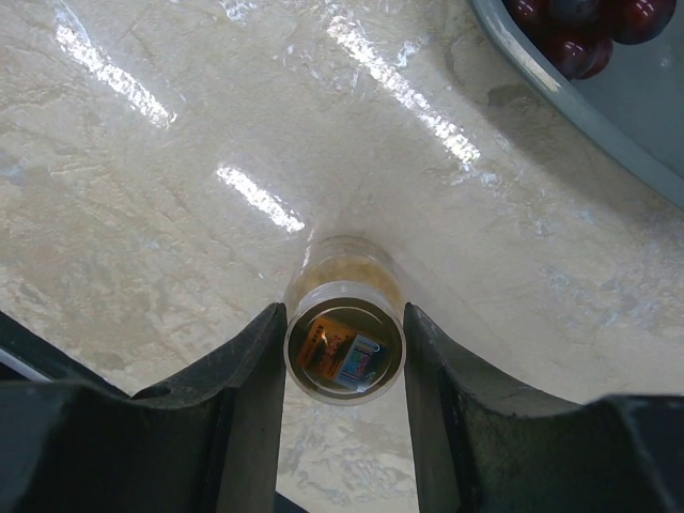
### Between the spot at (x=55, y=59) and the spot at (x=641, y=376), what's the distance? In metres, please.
0.362 m

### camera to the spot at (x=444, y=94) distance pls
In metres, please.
0.202 m

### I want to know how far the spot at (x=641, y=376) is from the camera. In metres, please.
0.250 m

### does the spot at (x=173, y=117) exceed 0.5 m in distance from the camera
No

